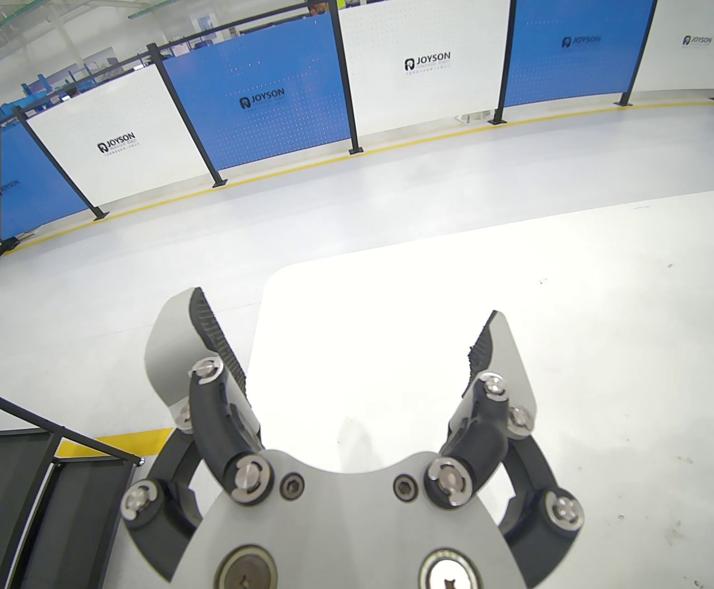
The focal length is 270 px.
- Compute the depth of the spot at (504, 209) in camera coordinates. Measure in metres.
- roughly 1.6 meters
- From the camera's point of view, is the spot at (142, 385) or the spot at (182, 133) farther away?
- the spot at (182, 133)
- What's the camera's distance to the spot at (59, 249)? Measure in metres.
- roughly 2.5 meters
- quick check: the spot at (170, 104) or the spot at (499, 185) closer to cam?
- the spot at (499, 185)
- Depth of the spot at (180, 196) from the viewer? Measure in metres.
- roughly 2.7 meters
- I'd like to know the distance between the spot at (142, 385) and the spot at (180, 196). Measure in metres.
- roughly 2.2 meters
